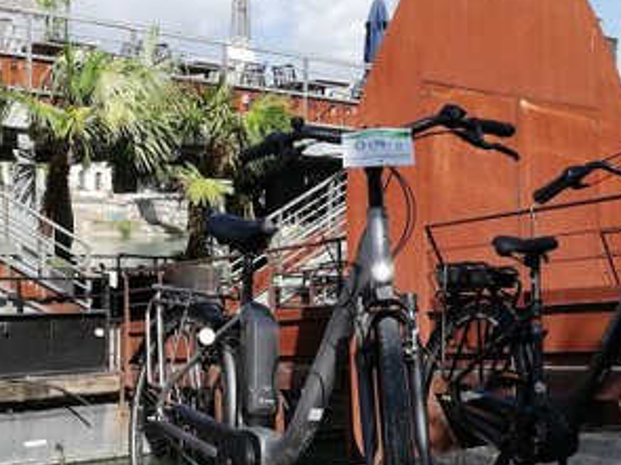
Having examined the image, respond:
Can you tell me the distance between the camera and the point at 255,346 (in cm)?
372

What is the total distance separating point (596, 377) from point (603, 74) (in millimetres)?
5935

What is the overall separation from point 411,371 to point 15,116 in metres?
13.8

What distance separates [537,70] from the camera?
8.52 m

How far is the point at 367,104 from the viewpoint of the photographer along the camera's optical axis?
7.13 m

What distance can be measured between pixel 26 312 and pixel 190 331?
864cm

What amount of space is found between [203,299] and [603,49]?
20.9ft

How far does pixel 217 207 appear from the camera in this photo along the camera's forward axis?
17.2 metres

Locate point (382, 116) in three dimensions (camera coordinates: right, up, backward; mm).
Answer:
(554, 890, -7132)

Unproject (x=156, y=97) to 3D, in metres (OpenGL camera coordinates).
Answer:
(-2.60, 2.27, -15.69)

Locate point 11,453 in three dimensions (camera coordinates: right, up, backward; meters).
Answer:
(-3.58, -2.65, -10.85)

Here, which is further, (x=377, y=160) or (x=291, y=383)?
(x=291, y=383)

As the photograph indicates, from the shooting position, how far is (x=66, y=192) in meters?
15.5

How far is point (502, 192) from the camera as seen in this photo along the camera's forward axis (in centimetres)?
796

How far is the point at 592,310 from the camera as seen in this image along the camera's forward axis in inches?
281

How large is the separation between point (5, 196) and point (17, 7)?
5.03 m

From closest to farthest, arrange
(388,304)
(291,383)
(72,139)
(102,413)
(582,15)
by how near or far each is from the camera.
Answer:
(388,304)
(291,383)
(582,15)
(102,413)
(72,139)

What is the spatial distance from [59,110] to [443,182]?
364 inches

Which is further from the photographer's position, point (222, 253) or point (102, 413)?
point (222, 253)

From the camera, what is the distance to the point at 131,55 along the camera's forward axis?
1672 centimetres

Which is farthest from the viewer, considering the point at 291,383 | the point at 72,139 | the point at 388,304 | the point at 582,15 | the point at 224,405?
the point at 72,139

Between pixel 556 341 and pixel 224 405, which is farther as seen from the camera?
pixel 556 341

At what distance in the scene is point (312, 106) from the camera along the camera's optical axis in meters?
20.3
